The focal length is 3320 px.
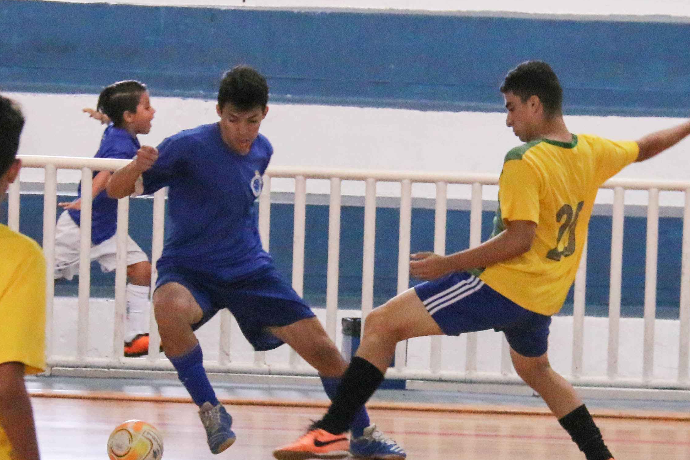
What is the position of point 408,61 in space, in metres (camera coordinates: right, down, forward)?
(0.45, -1.21, 23.84)

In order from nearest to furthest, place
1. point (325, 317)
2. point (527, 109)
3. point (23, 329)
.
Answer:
1. point (23, 329)
2. point (527, 109)
3. point (325, 317)

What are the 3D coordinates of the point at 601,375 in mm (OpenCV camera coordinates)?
(1465, 833, 18941)

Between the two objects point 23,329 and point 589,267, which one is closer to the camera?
point 23,329

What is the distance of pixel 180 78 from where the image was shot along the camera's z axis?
24.0 meters

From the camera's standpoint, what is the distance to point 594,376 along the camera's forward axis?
60.7ft

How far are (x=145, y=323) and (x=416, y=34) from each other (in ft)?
16.9

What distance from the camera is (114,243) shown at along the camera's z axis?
762 inches

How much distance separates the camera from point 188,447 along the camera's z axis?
564 inches

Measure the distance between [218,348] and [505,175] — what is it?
957 cm

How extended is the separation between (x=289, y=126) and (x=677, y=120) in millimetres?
2725

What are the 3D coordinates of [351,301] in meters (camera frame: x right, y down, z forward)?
(0.04, 0.46, 21.64)

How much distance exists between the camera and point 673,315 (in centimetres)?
2133

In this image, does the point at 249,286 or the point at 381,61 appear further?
the point at 381,61

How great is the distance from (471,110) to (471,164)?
0.40m

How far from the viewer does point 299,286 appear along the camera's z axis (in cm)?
1799

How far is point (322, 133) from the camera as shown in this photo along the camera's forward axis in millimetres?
23130

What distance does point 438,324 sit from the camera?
1230 centimetres

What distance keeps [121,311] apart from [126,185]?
577 centimetres

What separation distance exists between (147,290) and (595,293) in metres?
3.47

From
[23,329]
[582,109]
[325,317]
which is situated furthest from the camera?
[582,109]

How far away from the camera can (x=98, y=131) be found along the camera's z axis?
75.7 ft

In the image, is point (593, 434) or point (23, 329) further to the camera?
point (593, 434)
